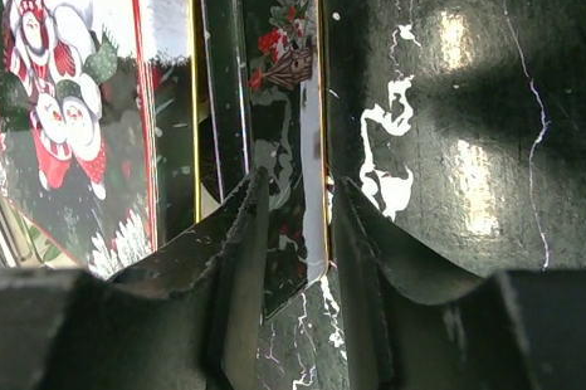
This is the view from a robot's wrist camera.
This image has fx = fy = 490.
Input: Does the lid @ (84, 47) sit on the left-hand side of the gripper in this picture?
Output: yes
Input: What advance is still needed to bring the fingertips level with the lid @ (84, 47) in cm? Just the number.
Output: 4.4
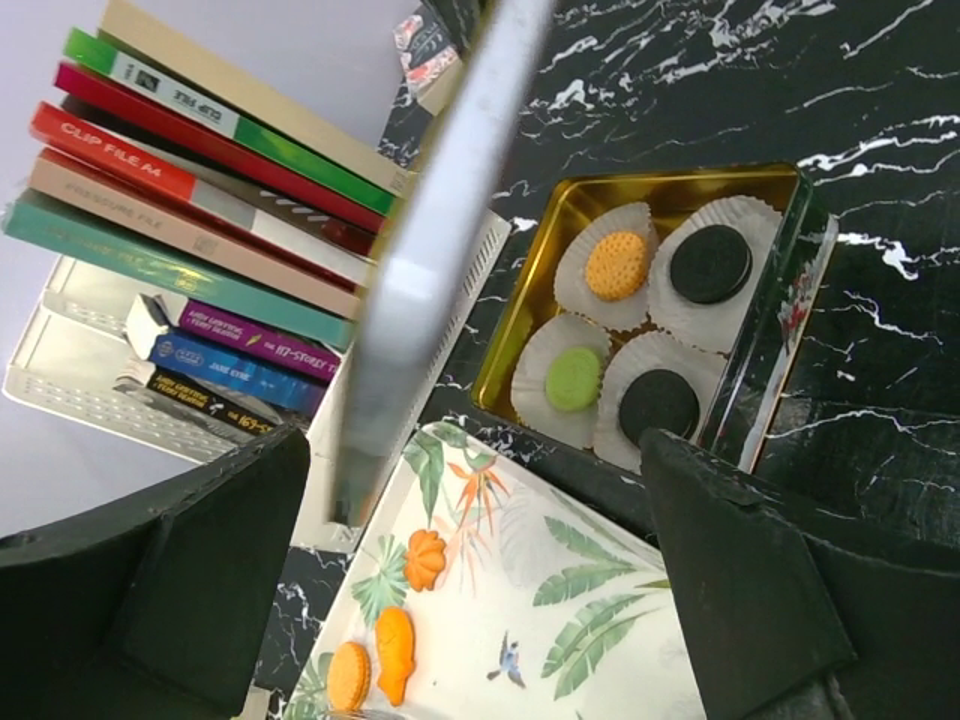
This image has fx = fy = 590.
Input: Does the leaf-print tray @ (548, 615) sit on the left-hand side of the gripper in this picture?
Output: no
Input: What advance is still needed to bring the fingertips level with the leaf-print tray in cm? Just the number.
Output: 2.9
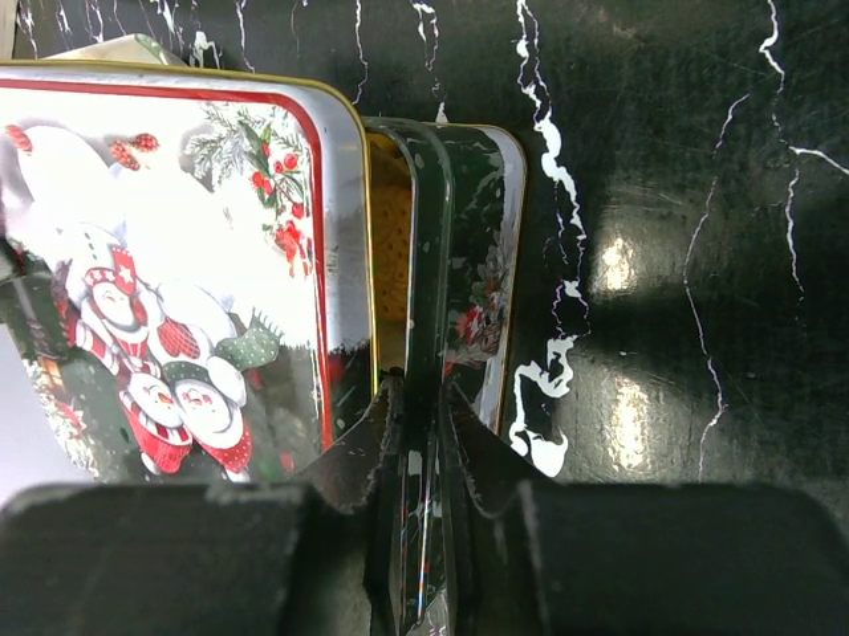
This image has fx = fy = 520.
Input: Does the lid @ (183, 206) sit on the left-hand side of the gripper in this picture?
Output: yes
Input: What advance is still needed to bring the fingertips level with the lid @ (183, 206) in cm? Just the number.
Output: 4.4
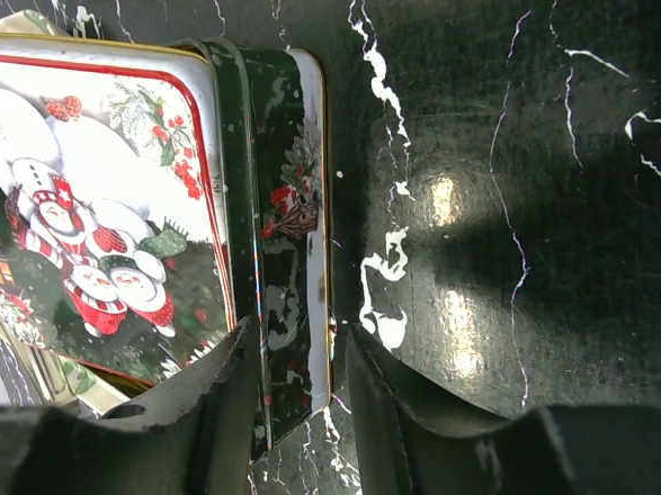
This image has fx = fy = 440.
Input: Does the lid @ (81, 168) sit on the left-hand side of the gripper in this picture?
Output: yes
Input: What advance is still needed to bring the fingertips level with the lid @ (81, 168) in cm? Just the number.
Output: 5.8
